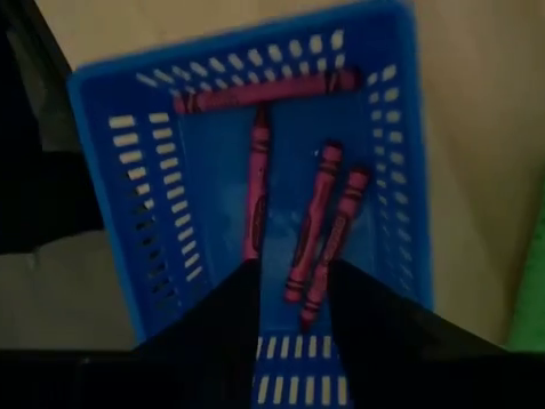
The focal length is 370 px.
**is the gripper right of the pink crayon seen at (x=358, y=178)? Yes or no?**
No.

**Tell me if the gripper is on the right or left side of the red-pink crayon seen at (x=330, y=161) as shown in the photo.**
Left.

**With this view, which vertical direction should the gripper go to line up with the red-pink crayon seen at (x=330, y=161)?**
Up.

